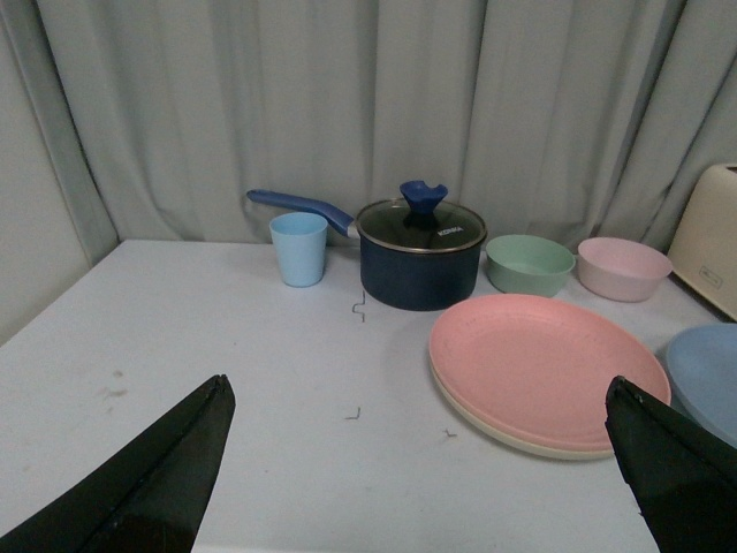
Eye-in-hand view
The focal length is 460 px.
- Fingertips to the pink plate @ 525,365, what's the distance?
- 414mm
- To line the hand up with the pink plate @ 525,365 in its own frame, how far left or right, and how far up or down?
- right by 157mm, down by 245mm
